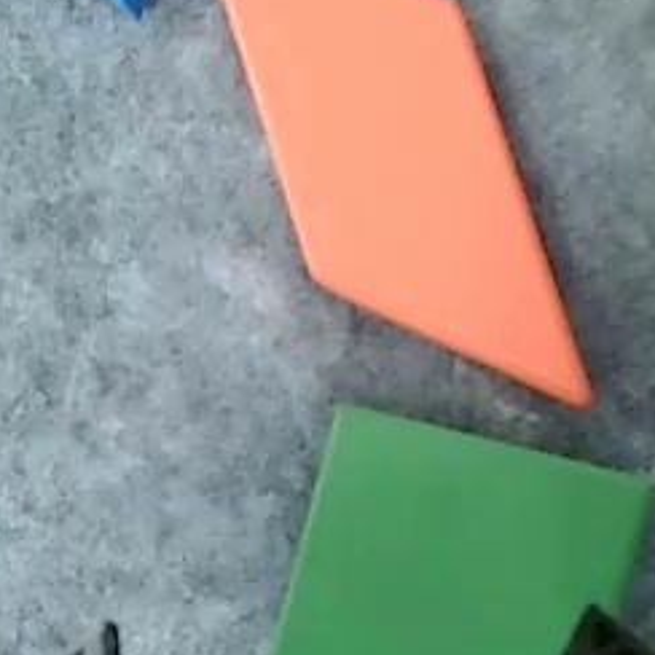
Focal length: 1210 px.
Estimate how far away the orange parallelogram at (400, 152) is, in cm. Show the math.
Actual size ≈ 2.5 cm
Opposite edges: (284, 192), (498, 120)
Size in the image = √((498 − 284)² + (192 − 120)²) = 226 px
Depth = focal length × actual size ÷ size in the image = 1210 × 2.5 ÷ 226 = 13.4 cm
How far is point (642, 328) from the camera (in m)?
0.138
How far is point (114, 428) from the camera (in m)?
0.156
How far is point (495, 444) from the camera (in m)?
0.133
